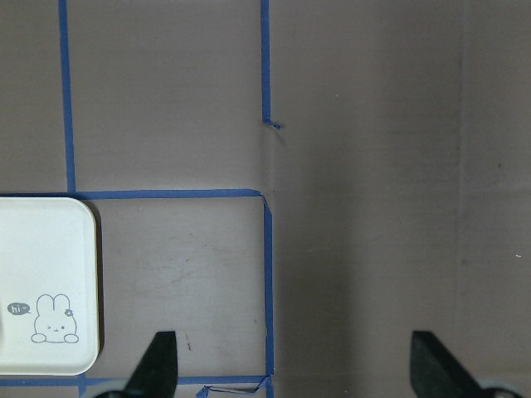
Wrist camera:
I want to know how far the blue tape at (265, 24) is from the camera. 46.1 cm
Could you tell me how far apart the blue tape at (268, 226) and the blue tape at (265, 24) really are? 24.5 cm
